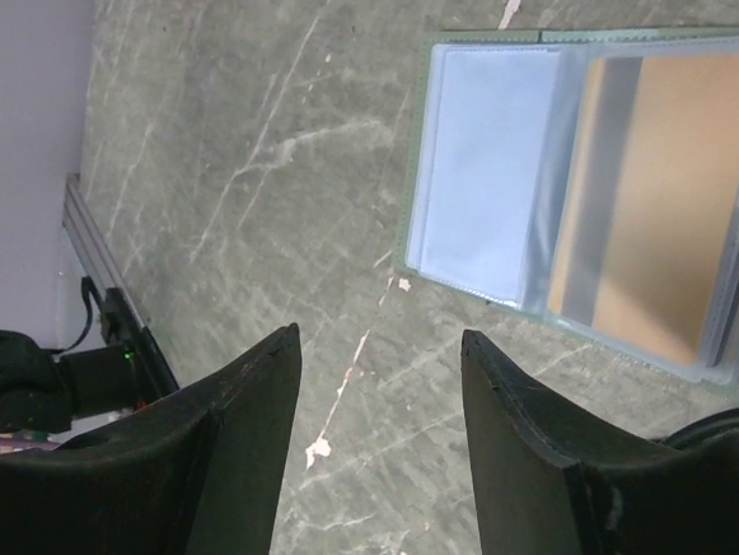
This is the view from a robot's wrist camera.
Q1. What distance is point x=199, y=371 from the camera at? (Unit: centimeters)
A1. About 46.1 cm.

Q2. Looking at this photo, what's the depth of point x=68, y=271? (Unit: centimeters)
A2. About 74.0 cm.

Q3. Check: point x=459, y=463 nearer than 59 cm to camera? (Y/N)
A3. Y.

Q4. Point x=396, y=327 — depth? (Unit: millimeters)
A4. About 272 mm.

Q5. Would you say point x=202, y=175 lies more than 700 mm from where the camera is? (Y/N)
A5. N.

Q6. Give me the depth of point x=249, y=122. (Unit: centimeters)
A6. About 36.0 cm.

